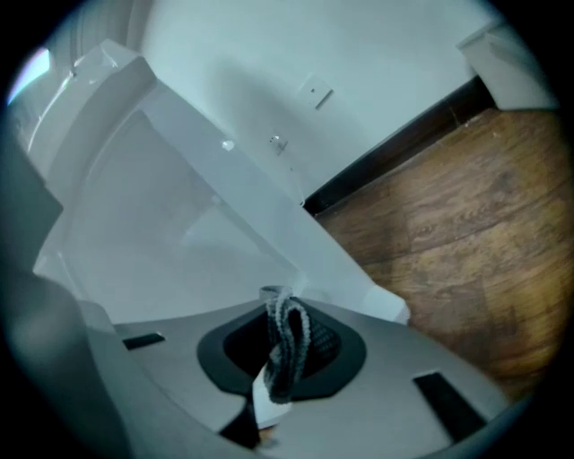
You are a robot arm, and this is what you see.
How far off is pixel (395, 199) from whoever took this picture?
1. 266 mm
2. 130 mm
1
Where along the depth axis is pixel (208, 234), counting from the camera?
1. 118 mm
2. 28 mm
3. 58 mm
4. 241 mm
4
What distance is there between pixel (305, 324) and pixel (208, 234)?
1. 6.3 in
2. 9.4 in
2
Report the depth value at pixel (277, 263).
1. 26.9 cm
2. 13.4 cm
1
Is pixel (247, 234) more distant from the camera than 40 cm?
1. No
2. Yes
1
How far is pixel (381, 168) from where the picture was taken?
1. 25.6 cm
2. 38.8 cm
2
